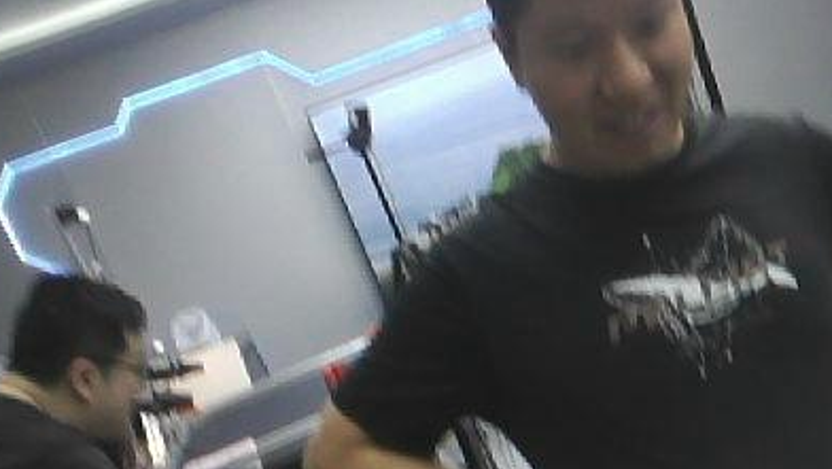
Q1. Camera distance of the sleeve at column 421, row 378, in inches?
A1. Around 39.2 inches

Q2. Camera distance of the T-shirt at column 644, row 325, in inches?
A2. Around 36.9 inches

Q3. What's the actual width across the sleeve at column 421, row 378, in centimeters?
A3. Around 12.5 centimeters

